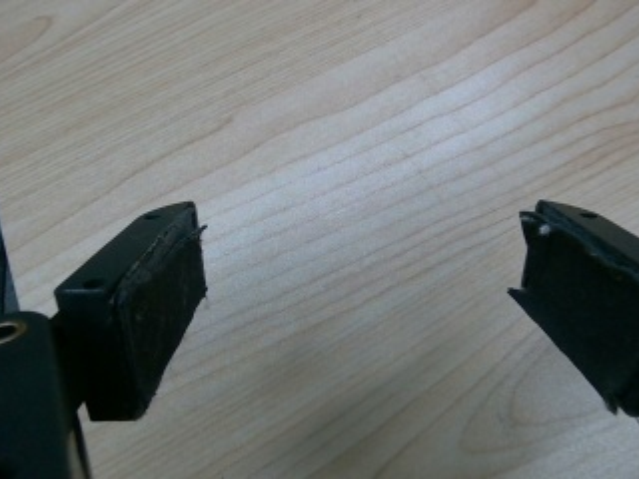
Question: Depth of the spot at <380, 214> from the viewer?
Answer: 14cm.

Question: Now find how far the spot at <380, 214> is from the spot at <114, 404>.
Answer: 9cm.

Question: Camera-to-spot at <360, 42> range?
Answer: 17cm.

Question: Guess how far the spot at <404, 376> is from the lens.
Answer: 12cm.

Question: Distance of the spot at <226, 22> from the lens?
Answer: 18cm.

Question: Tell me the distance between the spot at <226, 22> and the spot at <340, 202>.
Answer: 10cm.

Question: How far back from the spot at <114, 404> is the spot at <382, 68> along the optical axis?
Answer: 9cm.

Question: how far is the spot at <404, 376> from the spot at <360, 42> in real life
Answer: 12cm.

